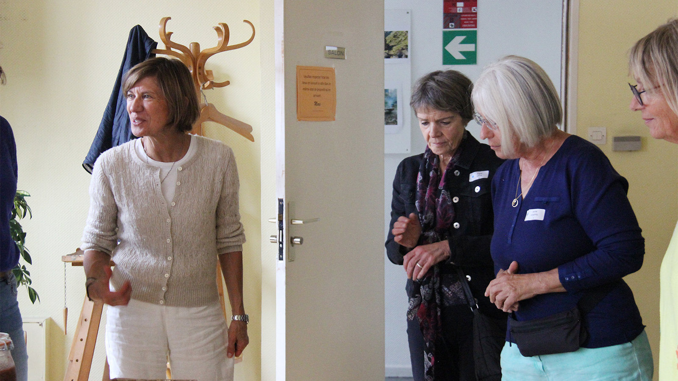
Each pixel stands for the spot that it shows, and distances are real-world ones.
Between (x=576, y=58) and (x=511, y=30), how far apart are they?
659mm

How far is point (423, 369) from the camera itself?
177 centimetres

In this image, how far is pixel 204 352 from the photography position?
4.92ft

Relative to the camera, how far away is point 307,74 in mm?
1895

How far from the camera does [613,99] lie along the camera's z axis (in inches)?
97.1

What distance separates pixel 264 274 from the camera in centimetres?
273

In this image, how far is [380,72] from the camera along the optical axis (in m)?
2.29

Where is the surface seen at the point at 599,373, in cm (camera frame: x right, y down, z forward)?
(61, 43, 119)

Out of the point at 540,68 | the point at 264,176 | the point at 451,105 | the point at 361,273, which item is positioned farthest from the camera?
the point at 264,176

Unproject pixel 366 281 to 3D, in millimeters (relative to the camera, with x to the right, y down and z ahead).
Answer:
(120, 403, 2252)

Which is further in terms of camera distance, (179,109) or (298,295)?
(298,295)

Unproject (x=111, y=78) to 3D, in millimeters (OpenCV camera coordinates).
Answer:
(-1316, -647, 2951)

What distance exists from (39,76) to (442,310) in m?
2.61

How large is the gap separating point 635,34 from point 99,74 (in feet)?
9.33

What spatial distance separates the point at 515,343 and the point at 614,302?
0.27 metres

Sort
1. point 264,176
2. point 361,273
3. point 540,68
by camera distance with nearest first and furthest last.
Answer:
1. point 540,68
2. point 361,273
3. point 264,176

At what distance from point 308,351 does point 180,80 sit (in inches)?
42.8

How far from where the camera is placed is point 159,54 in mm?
2939

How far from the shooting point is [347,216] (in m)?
2.13

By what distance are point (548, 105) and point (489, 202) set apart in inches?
20.0

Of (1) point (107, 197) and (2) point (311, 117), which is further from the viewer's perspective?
(2) point (311, 117)

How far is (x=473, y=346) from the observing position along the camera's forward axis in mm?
1703

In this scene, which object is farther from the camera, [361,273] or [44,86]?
[44,86]
